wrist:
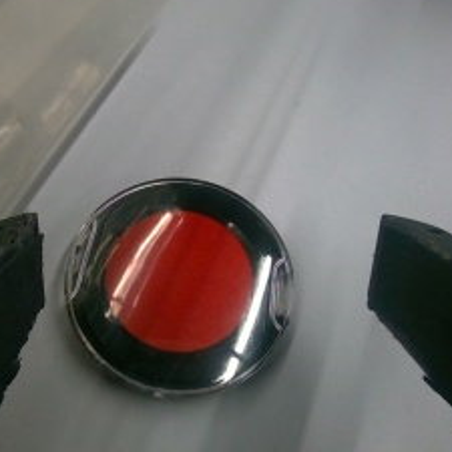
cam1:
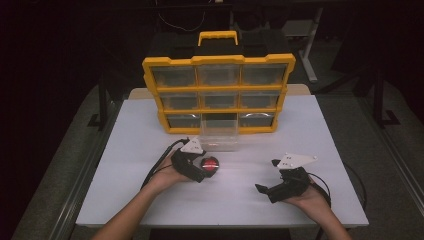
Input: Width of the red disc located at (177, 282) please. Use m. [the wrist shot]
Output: 0.040
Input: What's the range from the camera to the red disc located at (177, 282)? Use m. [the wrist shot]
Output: 0.121
